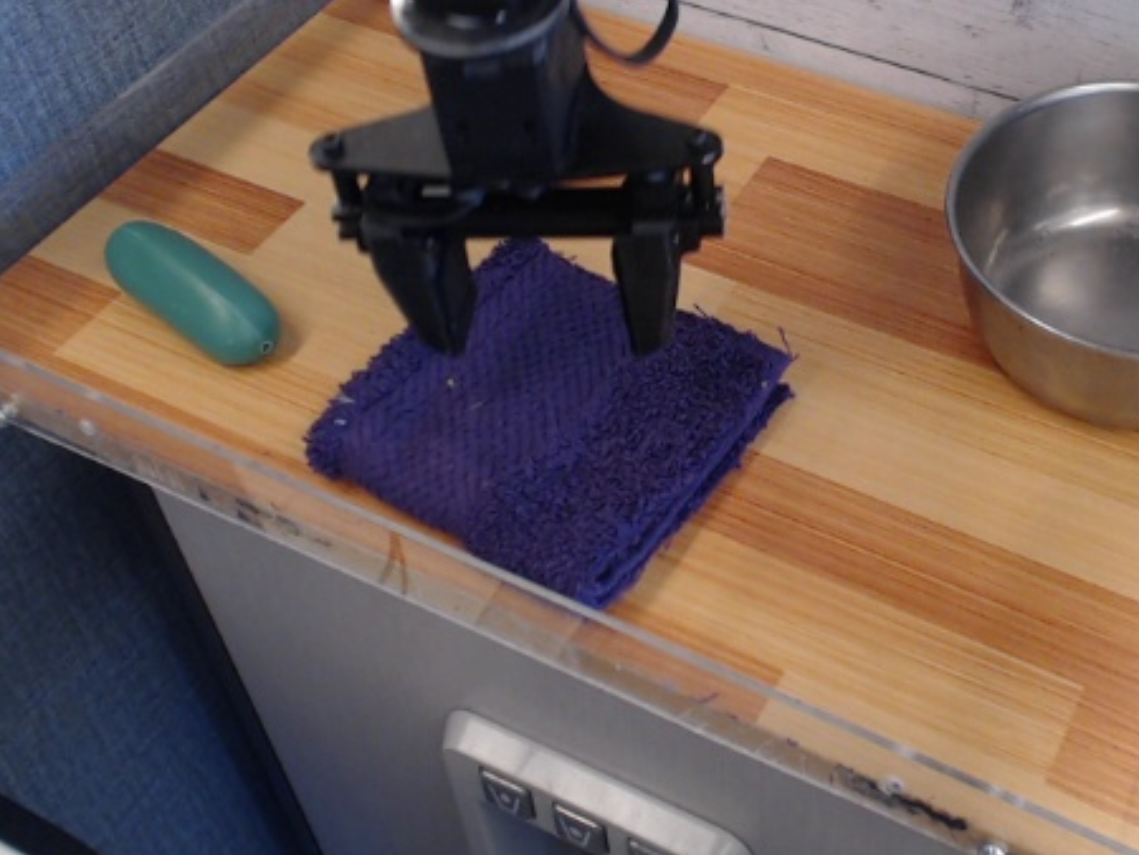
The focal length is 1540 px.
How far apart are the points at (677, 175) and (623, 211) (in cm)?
1.7
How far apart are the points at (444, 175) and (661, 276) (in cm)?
6.0
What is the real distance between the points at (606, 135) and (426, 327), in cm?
7.8
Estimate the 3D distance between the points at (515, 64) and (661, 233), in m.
0.06
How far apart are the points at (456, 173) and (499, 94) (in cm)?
2.9
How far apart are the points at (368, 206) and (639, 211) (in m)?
0.07
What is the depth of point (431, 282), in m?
0.40
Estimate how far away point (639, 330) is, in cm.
41.2
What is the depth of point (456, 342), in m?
0.42
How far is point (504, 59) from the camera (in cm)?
35.2
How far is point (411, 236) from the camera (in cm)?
39.0
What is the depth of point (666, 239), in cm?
38.7
